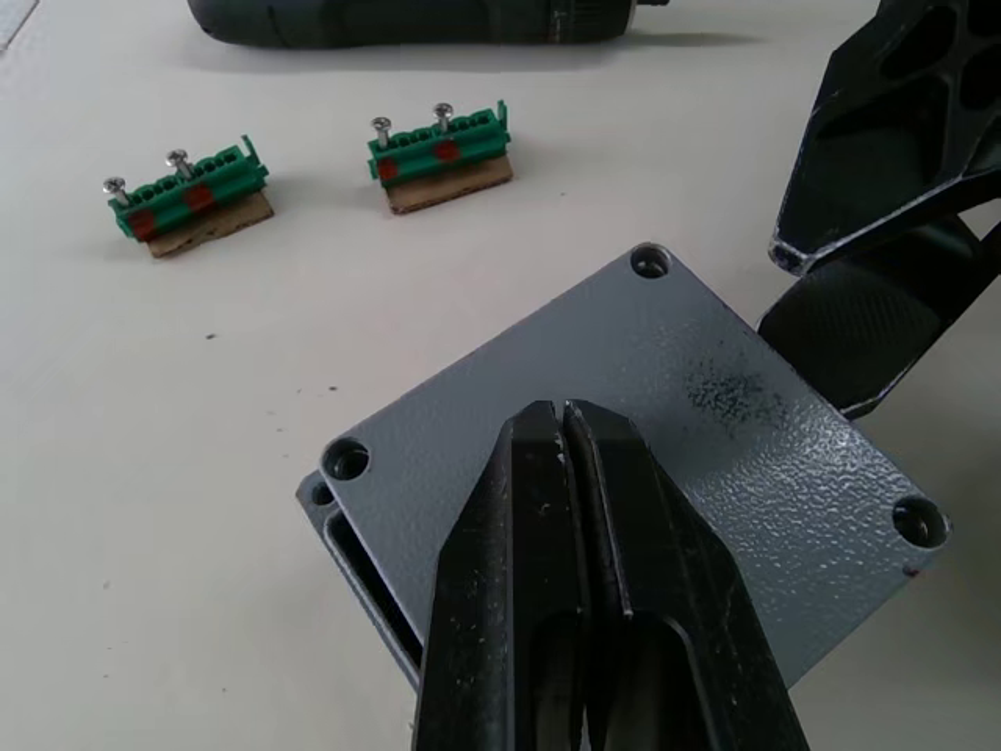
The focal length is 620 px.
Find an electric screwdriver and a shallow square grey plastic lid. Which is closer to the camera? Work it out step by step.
Electric screwdriver: pixel (241, 22), depth ≈ 23.3 cm
Shallow square grey plastic lid: pixel (801, 496), depth ≈ 9.8 cm
Depths: 9.8 < 23.3
Closer to the camera: shallow square grey plastic lid
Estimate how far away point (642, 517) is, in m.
0.07
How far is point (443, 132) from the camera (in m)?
0.20
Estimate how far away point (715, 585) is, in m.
0.06
